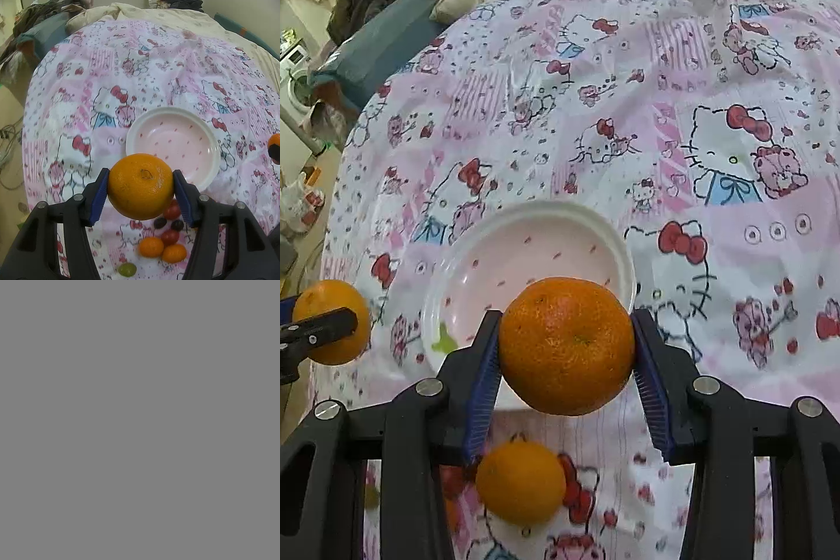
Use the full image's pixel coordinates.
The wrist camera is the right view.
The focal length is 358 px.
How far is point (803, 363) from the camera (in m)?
0.201
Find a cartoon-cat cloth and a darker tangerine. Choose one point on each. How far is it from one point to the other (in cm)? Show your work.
Cartoon-cat cloth: at (813, 122), depth ≈ 27.5 cm
Darker tangerine: at (567, 342), depth ≈ 9.3 cm
Difference in the image plane ≈ 27.4 cm
Depth difference = 27.5 - 9.3 = 18.2 cm
Total distance = sqrt(difference in the image plane^2 + depth difference^2) = sqrt(27.4^2 + 18.2^2) = 32.9 cm
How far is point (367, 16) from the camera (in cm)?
66.8
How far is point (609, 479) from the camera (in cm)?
19.8
